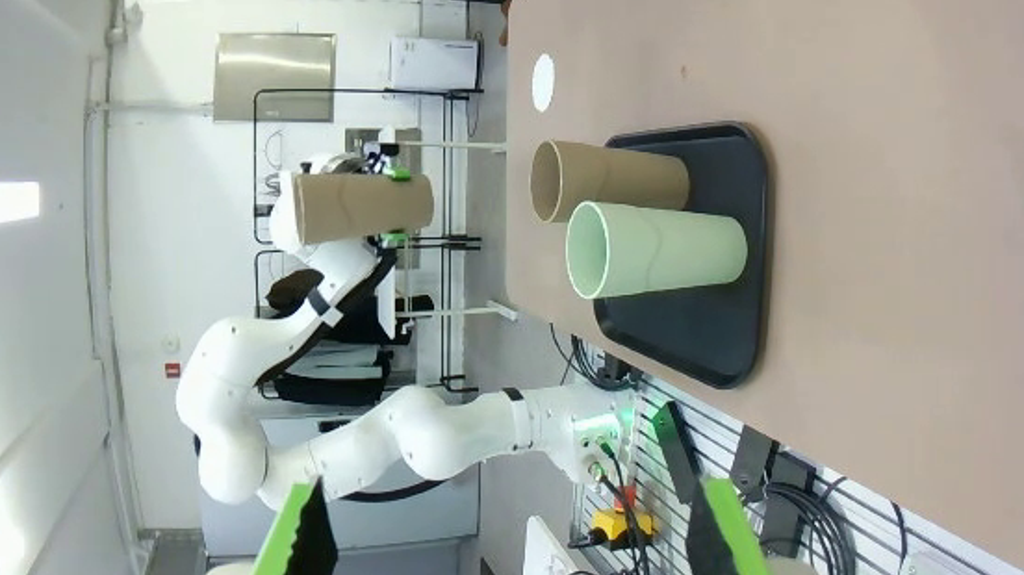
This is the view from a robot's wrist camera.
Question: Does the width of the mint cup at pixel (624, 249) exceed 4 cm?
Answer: yep

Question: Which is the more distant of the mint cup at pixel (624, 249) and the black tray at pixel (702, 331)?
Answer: the black tray

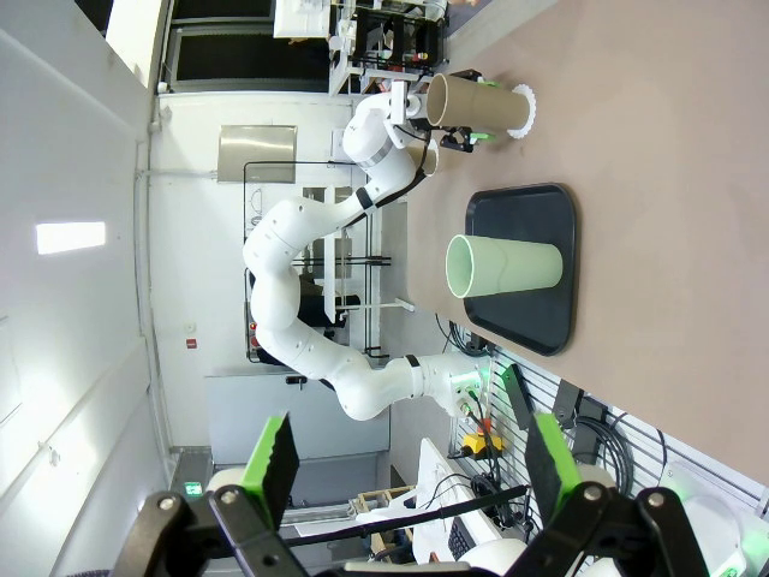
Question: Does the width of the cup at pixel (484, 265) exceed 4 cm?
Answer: yep

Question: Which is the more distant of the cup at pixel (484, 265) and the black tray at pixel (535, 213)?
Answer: the black tray

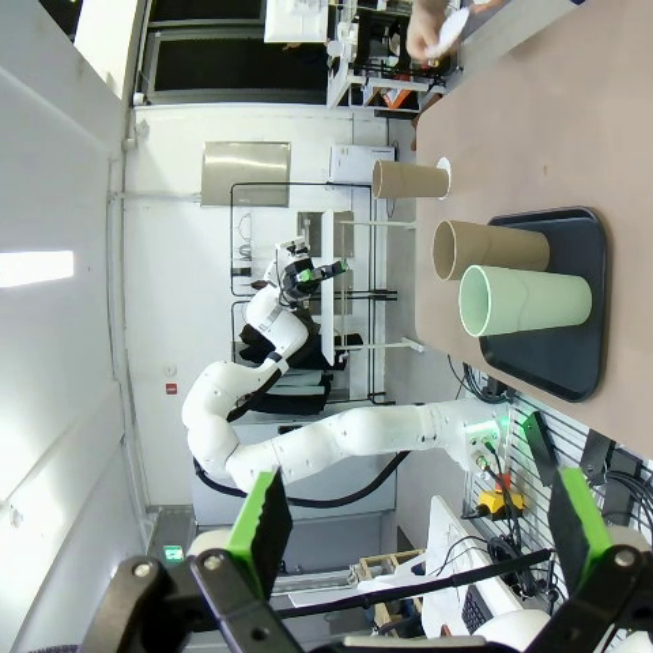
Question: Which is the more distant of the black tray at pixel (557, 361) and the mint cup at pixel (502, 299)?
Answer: the black tray

